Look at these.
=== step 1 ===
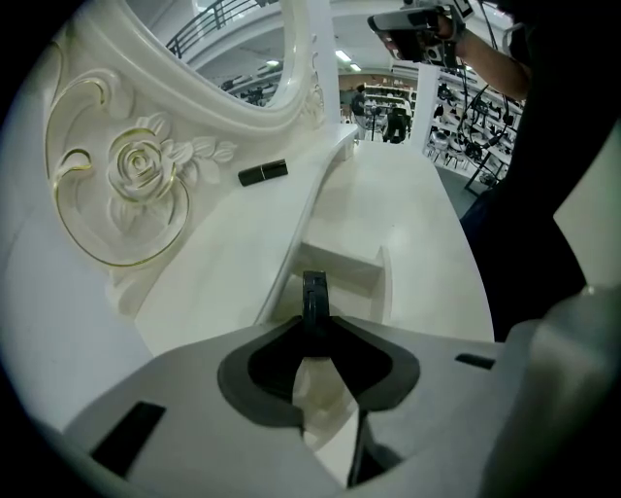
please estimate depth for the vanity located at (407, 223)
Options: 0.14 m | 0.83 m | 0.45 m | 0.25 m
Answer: 0.25 m
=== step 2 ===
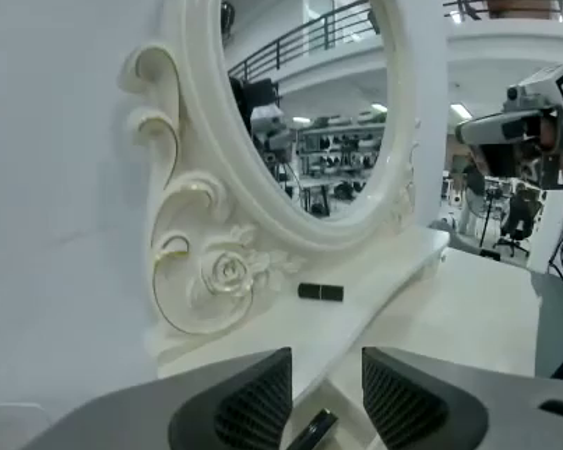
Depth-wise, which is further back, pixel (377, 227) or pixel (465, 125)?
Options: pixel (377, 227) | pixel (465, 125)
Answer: pixel (377, 227)
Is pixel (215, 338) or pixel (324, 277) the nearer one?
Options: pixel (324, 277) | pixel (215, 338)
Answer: pixel (215, 338)
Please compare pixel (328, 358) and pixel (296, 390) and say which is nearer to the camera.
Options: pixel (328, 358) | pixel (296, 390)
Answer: pixel (296, 390)
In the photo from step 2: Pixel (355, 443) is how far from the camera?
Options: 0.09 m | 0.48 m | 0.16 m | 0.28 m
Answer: 0.16 m
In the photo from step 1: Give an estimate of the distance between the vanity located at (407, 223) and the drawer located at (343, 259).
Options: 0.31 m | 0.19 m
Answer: 0.19 m
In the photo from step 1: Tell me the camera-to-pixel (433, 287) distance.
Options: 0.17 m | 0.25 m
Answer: 0.17 m
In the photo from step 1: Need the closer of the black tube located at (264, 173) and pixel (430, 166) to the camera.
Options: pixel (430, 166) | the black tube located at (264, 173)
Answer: the black tube located at (264, 173)
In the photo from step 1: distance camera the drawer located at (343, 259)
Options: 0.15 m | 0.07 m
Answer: 0.15 m
